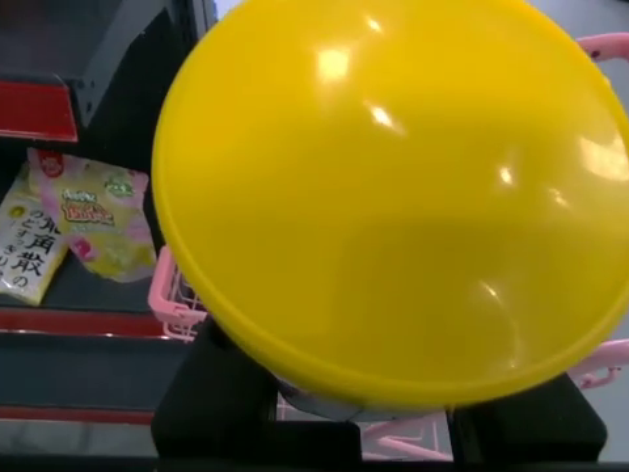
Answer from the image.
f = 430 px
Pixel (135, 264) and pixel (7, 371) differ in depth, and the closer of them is pixel (135, 264).
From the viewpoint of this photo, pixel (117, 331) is 26.1 inches away.
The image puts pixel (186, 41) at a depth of 23.2 inches.
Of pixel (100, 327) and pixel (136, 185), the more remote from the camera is pixel (100, 327).
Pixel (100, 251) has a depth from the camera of 24.8 inches.
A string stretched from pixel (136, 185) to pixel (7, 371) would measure 27.4 inches.
